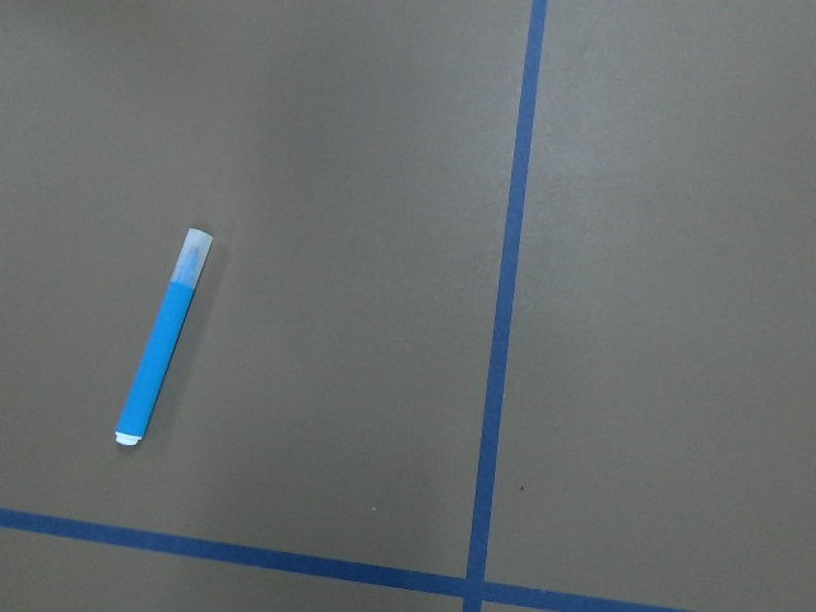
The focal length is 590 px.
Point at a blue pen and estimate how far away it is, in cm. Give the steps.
Pixel: (143, 395)
Opposite edges: (125, 444), (202, 232)
Size in pixels = sqrt((202 - 125)**2 + (444 - 232)**2) = 226 px
Physical size ~ 13.3 cm
Depth = focal length * physical size / size in pixels = 590 * 13.3 / 226 = 34.7 cm
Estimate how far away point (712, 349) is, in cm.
35.0
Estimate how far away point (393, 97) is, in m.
0.394
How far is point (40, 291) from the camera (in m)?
0.371
